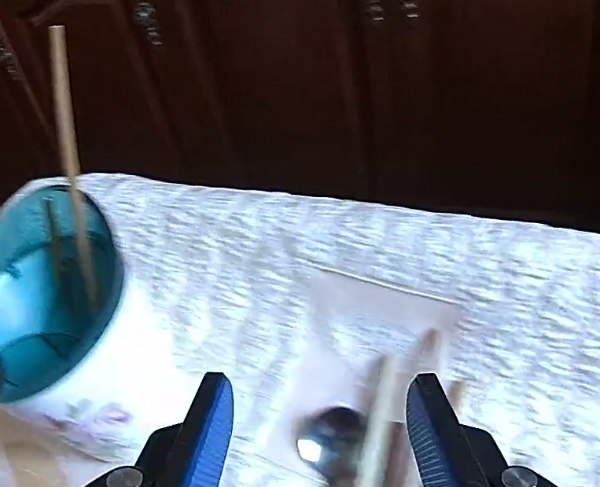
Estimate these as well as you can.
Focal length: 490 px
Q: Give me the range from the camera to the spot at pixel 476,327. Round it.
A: About 28 centimetres from the camera.
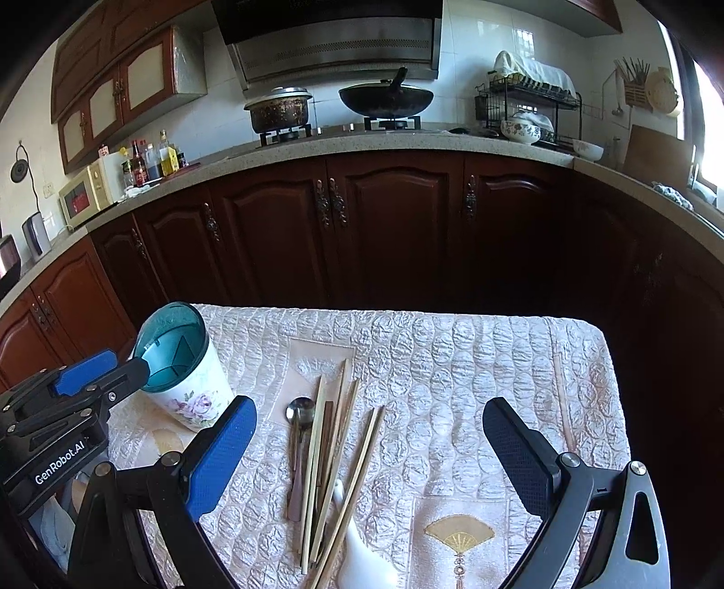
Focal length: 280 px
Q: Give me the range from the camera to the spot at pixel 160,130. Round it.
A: About 95 centimetres from the camera.
